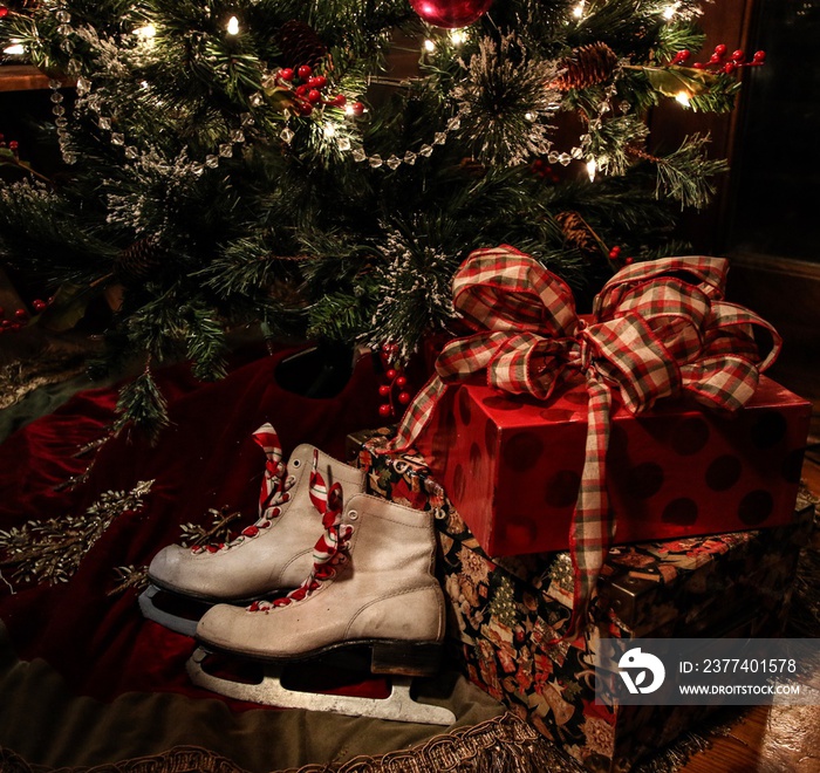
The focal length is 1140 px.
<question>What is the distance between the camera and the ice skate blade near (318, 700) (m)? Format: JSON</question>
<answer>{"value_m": 1.076}</answer>
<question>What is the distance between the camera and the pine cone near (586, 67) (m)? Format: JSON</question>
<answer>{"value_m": 1.149}</answer>
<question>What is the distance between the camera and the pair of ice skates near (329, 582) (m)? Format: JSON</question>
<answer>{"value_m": 1.086}</answer>
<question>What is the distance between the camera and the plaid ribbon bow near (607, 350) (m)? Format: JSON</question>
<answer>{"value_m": 0.962}</answer>
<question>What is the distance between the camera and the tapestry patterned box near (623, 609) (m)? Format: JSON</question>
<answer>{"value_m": 0.956}</answer>
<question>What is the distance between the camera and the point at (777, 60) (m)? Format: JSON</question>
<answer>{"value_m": 1.402}</answer>
